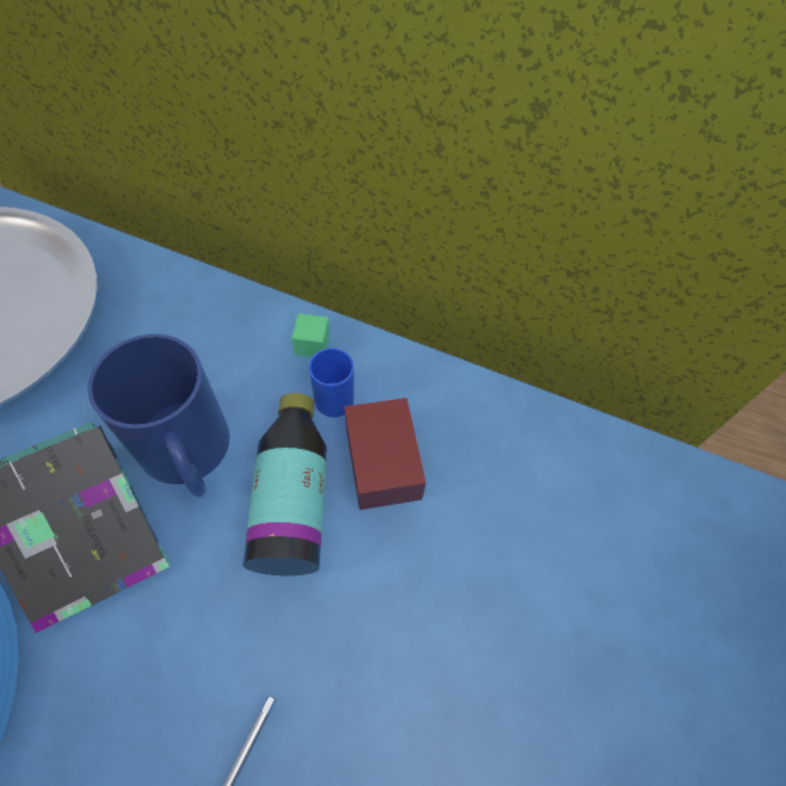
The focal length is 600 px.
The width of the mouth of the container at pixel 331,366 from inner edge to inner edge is 3 cm.
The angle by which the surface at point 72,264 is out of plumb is 68°.
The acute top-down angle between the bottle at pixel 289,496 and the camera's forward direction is 4°.
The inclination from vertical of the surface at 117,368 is 0°.
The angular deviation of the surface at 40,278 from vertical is 90°.
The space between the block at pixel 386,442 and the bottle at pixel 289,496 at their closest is 2 cm.
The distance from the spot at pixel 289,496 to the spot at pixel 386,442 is 9 cm.
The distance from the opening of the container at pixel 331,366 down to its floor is 5 cm.
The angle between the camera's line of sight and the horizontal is 60°.
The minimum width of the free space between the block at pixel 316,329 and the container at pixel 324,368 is 3 cm.
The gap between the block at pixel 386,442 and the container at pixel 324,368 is 1 cm.
